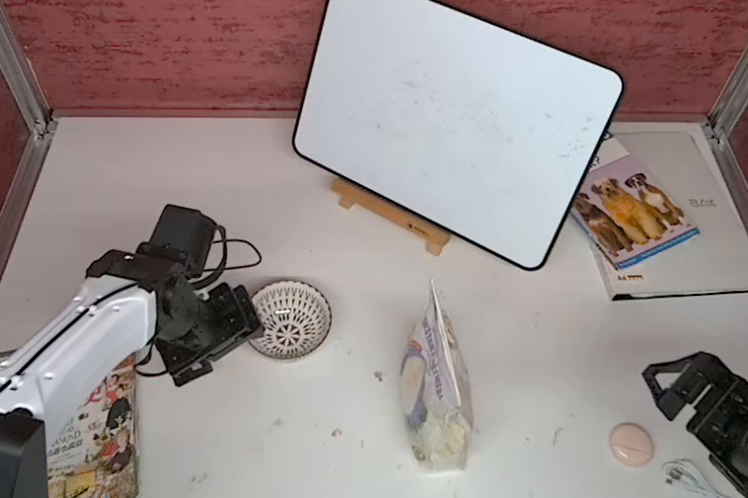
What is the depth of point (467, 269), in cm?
102.3
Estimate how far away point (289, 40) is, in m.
1.155
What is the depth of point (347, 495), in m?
0.847
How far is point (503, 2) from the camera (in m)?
1.094
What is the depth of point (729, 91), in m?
1.207
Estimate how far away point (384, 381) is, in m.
0.931
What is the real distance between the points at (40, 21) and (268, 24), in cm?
35.9
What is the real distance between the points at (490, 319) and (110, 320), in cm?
58.3
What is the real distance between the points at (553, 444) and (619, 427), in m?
0.087
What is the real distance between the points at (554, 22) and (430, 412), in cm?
64.7
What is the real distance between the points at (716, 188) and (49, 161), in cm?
108.2
